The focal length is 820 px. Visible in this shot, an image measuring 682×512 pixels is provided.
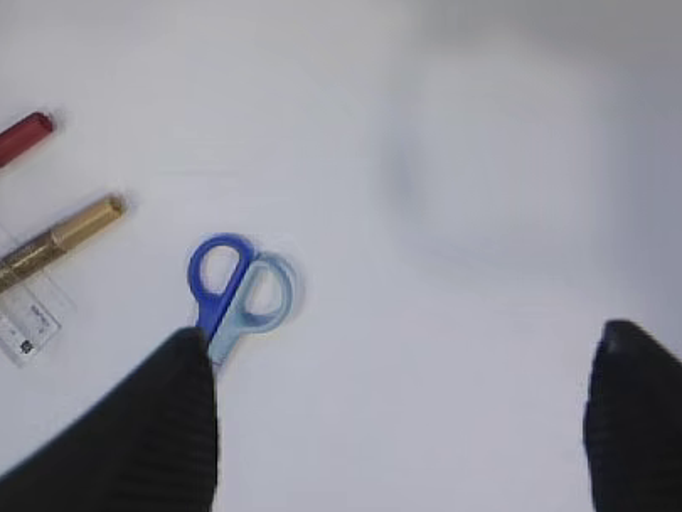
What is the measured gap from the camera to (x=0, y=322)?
0.424 metres

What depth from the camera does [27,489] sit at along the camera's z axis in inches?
3.27

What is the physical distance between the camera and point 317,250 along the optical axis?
38.4 centimetres

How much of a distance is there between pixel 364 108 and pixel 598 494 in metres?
0.276

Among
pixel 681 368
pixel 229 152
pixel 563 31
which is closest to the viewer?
pixel 681 368

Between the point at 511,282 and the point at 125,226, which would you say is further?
the point at 125,226

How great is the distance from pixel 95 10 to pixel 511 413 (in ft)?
0.892

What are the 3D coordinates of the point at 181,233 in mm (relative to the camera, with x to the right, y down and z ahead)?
(-76, -11, 400)

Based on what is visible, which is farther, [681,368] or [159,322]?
[159,322]

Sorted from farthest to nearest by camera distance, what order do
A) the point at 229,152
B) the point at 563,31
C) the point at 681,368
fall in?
the point at 229,152
the point at 563,31
the point at 681,368

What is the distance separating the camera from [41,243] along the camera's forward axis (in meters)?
0.405

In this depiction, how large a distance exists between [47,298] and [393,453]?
0.600 feet

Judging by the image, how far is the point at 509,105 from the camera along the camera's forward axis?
355 mm

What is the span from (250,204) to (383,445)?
0.126 metres

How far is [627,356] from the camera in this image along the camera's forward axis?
0.104 meters

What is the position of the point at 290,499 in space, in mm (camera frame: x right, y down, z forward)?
(-22, 111, 397)

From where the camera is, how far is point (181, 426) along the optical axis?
0.347 feet

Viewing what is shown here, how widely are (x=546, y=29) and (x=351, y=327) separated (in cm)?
16.0

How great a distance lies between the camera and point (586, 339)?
35.5 centimetres

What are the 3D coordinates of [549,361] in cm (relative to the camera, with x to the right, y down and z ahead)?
(9.1, 4.6, 36.0)

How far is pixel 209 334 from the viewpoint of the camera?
0.394 m

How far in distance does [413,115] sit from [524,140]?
5.1 centimetres

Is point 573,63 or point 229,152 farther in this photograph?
point 229,152
